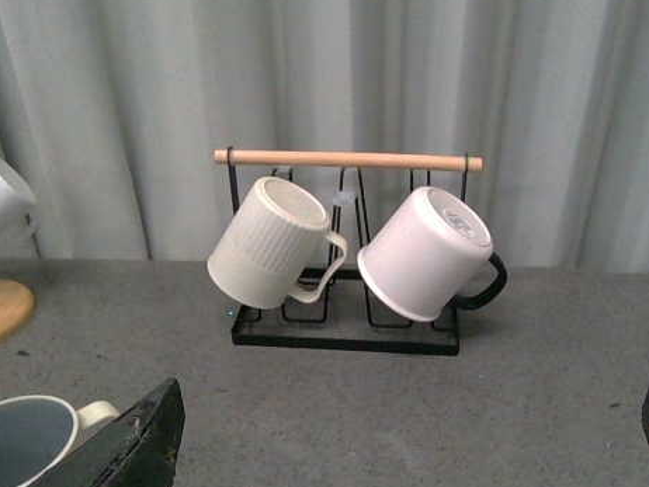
For this image, determine the depth of the pale pleated curtain near (537, 65). (in cm)
Answer: 59.8 centimetres.
What's the z-distance of the point at (165, 316) from the camera, in cm?
Answer: 60.4 centimetres.
Is the point at (0, 86) out past 30 centimetres from the camera? (yes/no)
Answer: Yes.
Does the point at (614, 153) sit beyond the 30 centimetres mark from the camera? (yes/no)
Answer: Yes.
How far into the scene is the point at (70, 298), counting from the camera, in cm?
Answer: 64.1 centimetres.
In this picture, how far from the camera is the point at (97, 136), in cm?
Answer: 63.7 centimetres.
Find the depth of the point at (167, 68). (in cm)
Answer: 60.0 centimetres.
